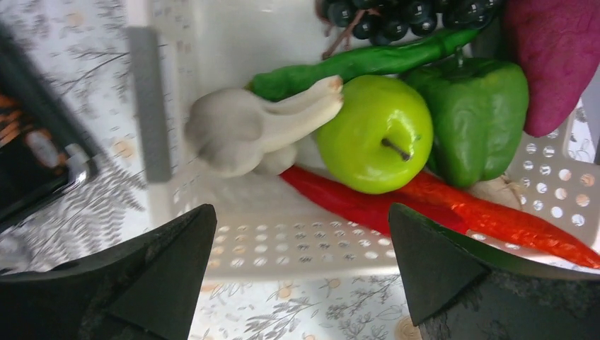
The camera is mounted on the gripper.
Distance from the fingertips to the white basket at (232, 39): 5.9 inches.
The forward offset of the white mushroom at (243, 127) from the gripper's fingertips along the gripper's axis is 2.8 inches.
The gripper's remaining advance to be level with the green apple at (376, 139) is 2.1 inches.
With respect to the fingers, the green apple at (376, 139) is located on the right.
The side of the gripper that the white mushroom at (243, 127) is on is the left.
